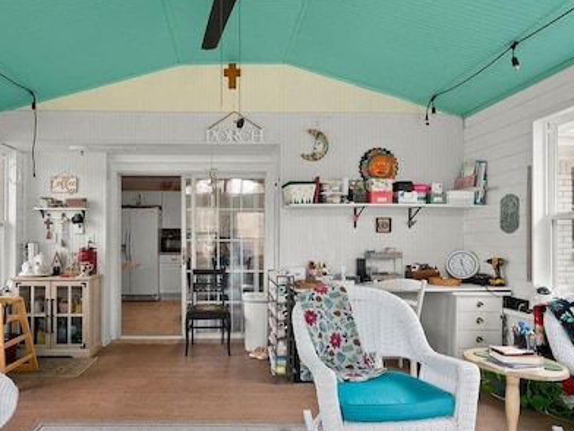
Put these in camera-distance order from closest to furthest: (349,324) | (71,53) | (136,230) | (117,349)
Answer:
(349,324) < (71,53) < (117,349) < (136,230)

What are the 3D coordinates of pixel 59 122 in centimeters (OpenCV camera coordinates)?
(-240, -98, 407)

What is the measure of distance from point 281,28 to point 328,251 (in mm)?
2206

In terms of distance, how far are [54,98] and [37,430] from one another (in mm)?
3246

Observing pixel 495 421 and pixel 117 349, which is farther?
pixel 117 349

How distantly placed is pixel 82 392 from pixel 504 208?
3990mm

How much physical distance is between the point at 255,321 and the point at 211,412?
149cm

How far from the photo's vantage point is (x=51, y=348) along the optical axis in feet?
12.4

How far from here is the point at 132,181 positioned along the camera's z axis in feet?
24.7

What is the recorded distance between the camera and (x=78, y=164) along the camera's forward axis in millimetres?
4354

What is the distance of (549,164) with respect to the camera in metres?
3.75

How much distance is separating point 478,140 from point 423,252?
1.25 meters

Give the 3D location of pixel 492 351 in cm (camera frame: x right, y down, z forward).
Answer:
(106, 72, 231)

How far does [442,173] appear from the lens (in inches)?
185

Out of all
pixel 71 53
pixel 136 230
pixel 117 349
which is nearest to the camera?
pixel 71 53

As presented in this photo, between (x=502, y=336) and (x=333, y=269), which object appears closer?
(x=502, y=336)

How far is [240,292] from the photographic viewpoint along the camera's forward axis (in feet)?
15.6

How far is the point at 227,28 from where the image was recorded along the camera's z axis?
3538mm

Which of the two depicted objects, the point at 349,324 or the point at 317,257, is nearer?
the point at 349,324

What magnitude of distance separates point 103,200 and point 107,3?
2.15 m

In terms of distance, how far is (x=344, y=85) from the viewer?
456cm

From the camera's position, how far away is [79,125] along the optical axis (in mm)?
4104

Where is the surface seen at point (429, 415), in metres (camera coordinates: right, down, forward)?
(0.63, 0.91, 1.93)
